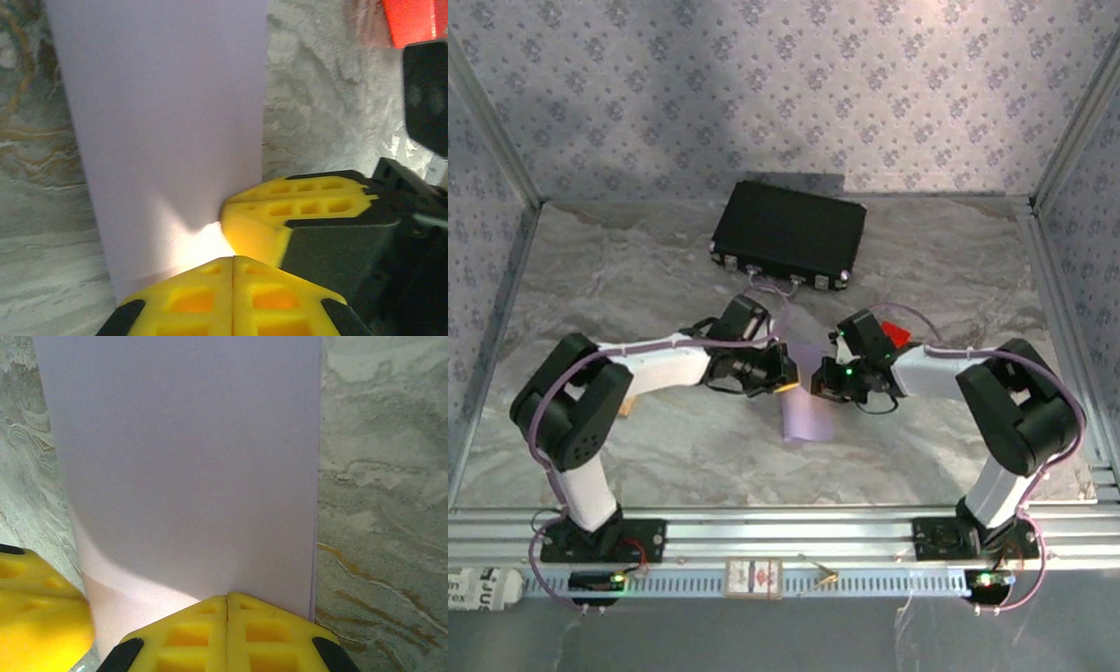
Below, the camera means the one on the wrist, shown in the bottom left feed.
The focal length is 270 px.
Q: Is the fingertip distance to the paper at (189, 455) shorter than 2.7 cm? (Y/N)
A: N
